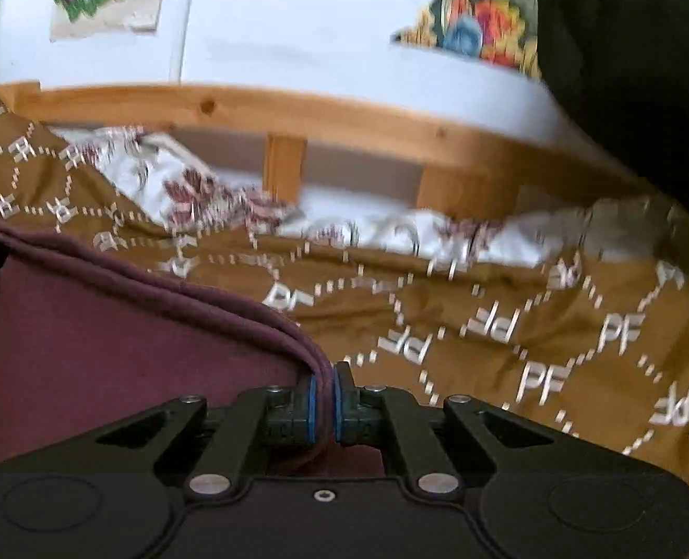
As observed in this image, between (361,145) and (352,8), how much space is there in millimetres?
196

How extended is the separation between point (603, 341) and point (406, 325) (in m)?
0.15

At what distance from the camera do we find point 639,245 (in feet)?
0.92

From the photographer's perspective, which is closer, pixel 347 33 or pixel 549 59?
pixel 549 59

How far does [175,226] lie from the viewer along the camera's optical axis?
0.40 m

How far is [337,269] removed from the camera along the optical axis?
1.029ft

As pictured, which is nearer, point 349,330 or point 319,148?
point 349,330

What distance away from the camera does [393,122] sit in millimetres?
413

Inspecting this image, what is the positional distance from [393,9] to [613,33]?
33.1 cm

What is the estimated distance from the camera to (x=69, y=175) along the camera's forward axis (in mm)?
361

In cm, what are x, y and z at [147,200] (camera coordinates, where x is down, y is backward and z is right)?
(-9.2, -40.7, -22.7)

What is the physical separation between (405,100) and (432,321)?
315mm

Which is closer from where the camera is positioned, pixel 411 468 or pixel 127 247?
pixel 411 468

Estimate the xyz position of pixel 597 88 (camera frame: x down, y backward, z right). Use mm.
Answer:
(-121, -189, 163)

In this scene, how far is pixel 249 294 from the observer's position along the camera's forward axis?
0.29 meters

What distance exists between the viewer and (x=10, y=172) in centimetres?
30.9

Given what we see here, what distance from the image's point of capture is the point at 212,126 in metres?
0.44
